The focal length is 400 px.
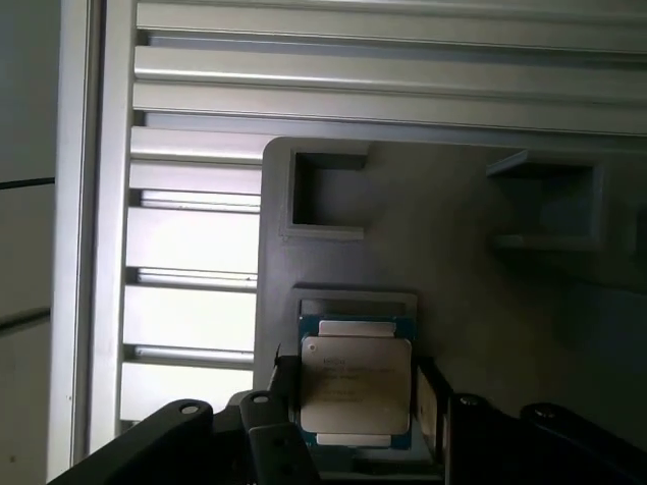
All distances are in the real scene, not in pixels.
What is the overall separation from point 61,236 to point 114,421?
0.322 feet

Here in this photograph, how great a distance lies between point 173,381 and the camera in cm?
20.5

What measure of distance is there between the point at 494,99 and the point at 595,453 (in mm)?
164

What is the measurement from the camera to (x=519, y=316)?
0.636 feet

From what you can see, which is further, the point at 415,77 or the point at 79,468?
the point at 415,77

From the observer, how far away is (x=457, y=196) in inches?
7.57

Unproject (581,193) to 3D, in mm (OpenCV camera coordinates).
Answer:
(105, -20, 162)

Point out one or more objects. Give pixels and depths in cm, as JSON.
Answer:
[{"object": "grey tray", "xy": [486, 304], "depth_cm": 19.4}, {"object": "cpu", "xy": [355, 390], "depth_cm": 15.3}]

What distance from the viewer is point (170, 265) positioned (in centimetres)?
20.3

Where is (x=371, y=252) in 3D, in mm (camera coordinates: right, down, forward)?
(23, 5, 193)

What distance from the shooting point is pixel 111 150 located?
0.201 metres

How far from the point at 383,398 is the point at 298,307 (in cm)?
5.8

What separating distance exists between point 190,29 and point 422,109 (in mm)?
122

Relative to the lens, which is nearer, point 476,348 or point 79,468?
point 79,468

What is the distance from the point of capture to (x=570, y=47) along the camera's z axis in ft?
0.646

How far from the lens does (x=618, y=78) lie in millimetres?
197

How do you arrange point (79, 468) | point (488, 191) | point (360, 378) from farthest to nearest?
point (488, 191) → point (360, 378) → point (79, 468)

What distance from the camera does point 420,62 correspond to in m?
0.199
